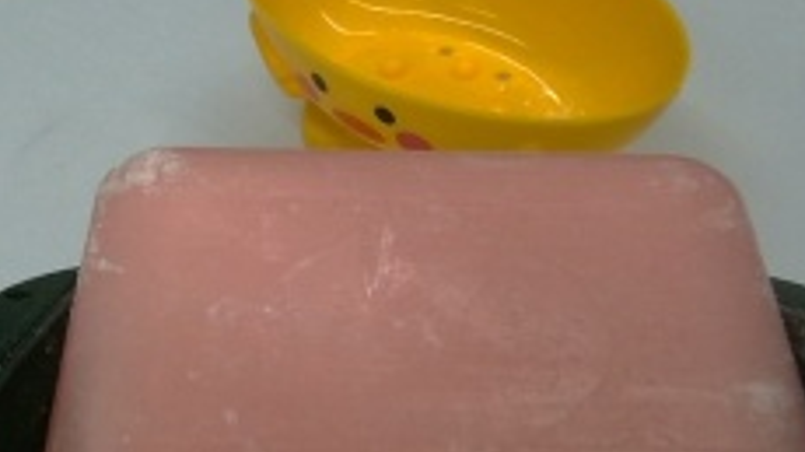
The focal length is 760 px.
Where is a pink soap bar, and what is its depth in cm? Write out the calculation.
Position in the image: (432, 415)
Edges: (62, 391), (804, 400)
Apparent span = sqrt((804 - 62)**2 + (400 - 391)**2) = 742 px
Physical span ~ 7.2 cm
Depth = focal length * physical span / apparent span = 760 * 7.2 / 742 = 7.4 cm
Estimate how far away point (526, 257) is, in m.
0.080
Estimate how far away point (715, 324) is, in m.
0.076
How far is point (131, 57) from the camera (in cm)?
28.3
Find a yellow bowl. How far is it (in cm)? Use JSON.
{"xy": [463, 33], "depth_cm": 22.4}
